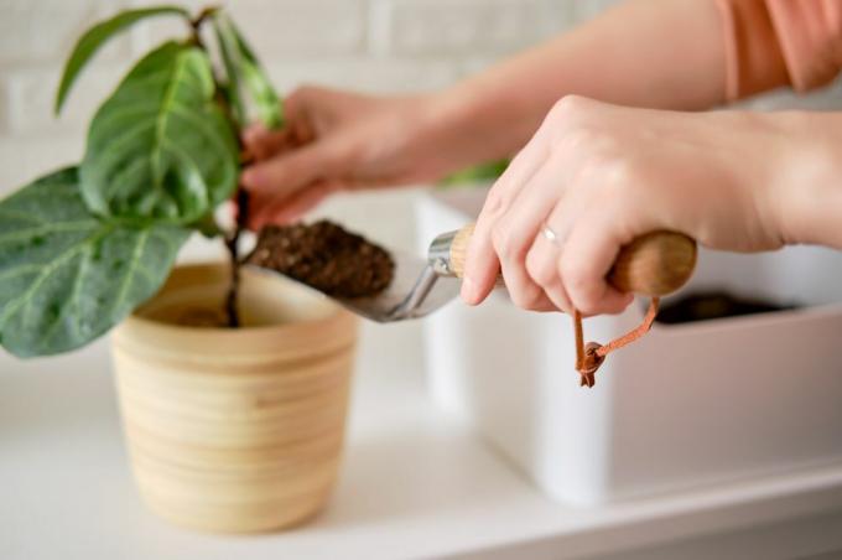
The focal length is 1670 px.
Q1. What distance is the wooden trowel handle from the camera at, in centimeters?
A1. About 70.0 cm

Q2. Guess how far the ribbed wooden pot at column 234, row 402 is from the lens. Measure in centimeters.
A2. About 91.2 cm

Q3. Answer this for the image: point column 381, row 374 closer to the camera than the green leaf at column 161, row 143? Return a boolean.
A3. False

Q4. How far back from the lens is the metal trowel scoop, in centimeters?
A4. About 79.3 cm

